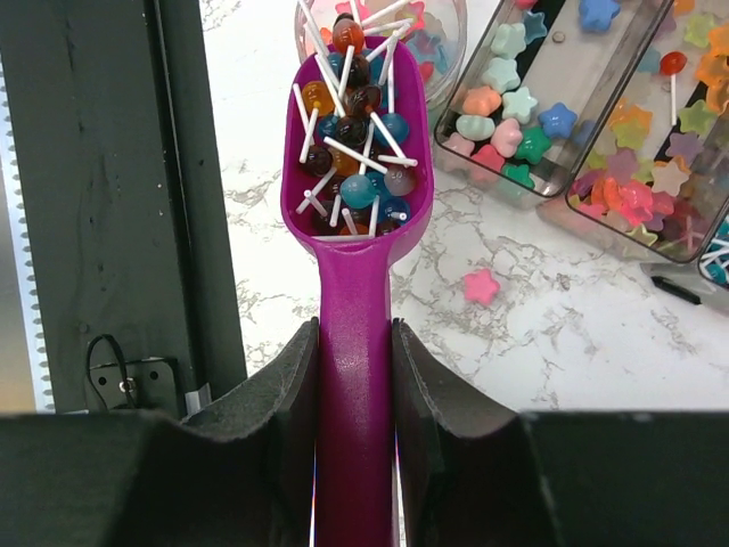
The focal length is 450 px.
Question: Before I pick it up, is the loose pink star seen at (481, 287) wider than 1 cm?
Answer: Yep.

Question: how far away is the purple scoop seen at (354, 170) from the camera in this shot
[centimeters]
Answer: Close to 18.9 cm.

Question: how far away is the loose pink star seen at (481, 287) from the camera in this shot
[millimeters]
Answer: About 294 mm from the camera.

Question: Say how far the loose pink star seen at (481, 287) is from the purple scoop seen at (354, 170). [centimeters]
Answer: Looks like 14.3 cm.

